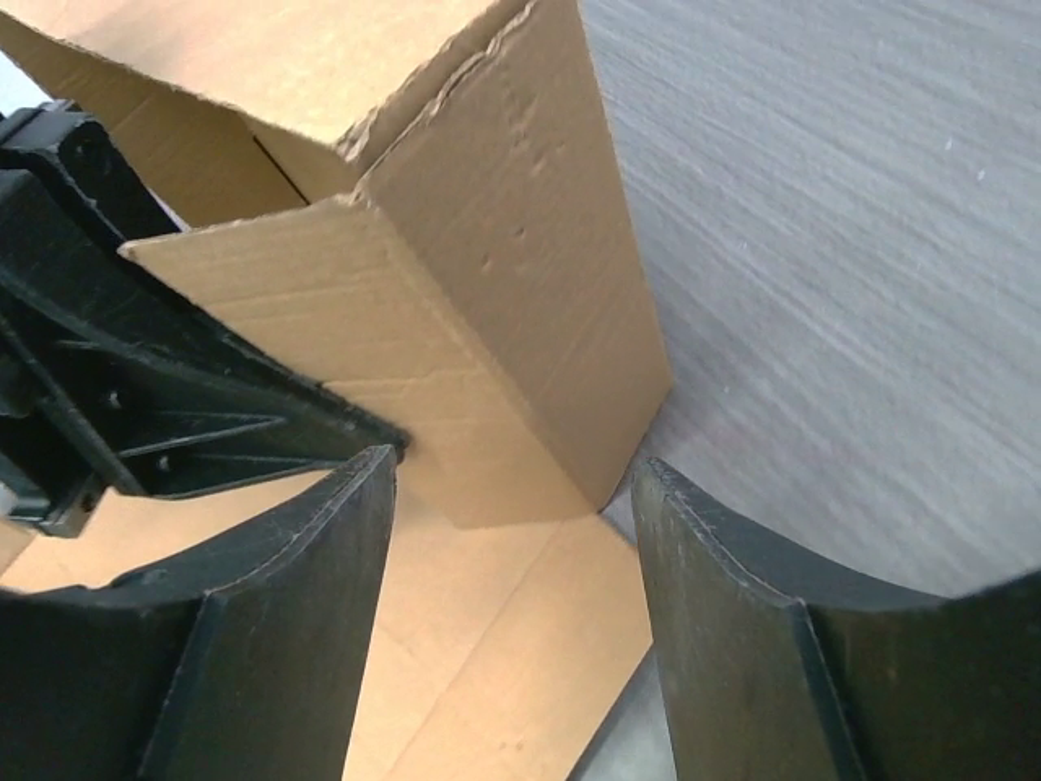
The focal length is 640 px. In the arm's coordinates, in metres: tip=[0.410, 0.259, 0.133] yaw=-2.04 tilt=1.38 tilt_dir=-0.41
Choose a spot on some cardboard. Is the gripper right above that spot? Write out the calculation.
Cardboard: at (392, 171)
Where the gripper would land: (605, 571)
Error right in the image ≈ -0.002 m
Error up in the image ≈ 0.032 m
Image right, in the arm's axes = (cos(yaw), sin(yaw)) = (cos(-2.04), sin(-2.04)) = (-0.452, -0.892)
Image up, in the arm's axes = (-sin(yaw), cos(yaw)) = (0.892, -0.452)
Move = error right × image right + error up × image up = -0.002 × (-0.452, -0.892) + 0.032 × (0.892, -0.452) = (0.029, -0.013) m
Target = tip + move = (0.410, 0.259) + (0.029, -0.013) = (0.439, 0.246) m
Distance to move = √(0.029² + (-0.013)²) = 0.032 m
Lined up (within 0.02 m)? 0.032 ≥ 0.02, so no
